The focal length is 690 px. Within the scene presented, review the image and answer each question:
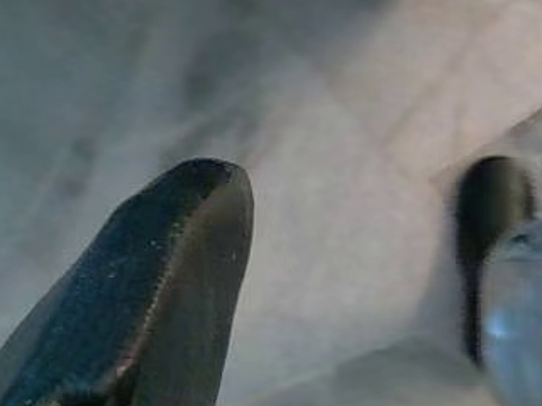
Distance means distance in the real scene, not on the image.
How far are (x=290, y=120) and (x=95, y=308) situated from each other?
0.574 m

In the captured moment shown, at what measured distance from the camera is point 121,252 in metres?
0.073

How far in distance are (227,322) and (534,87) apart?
1.865ft

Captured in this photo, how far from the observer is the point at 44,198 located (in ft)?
2.227

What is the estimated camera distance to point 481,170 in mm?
604

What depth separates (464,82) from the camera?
0.606m

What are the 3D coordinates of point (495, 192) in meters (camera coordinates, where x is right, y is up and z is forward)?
(0.199, 0.009, 0.593)

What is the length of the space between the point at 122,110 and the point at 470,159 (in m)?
0.322

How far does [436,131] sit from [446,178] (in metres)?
0.045

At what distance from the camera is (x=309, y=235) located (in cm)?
64.2

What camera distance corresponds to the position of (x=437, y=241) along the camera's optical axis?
0.624 meters

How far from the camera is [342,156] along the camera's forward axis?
62.9 cm

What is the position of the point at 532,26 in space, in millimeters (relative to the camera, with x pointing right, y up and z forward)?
(237, 160, 590)

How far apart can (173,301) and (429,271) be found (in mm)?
582

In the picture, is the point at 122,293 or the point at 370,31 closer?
the point at 122,293

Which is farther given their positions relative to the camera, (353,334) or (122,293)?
(353,334)

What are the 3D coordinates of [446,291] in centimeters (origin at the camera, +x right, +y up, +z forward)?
(16.1, -8.2, 62.7)

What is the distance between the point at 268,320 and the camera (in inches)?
25.78

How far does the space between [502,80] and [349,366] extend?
11.74 inches

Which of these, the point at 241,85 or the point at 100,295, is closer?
the point at 100,295

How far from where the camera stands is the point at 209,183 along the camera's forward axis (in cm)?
8.8
